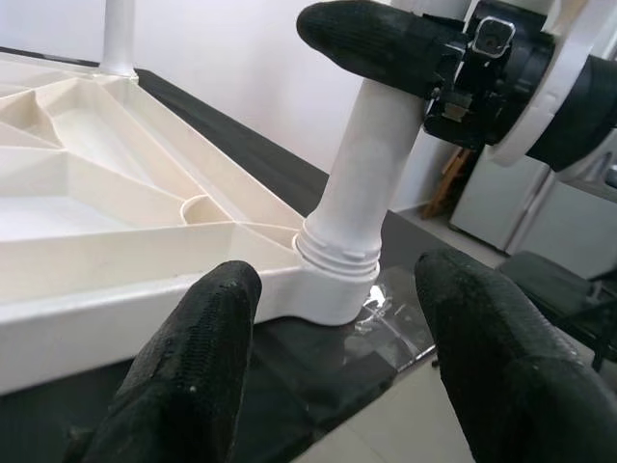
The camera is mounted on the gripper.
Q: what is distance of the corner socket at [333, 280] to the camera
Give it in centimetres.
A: 23.9 centimetres
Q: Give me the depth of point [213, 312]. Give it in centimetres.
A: 7.4 centimetres
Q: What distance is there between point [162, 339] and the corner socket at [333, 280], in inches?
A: 7.0 inches
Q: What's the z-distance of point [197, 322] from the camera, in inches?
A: 2.7 inches
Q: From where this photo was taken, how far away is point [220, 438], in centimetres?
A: 6.5 centimetres
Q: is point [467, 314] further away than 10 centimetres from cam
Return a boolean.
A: false
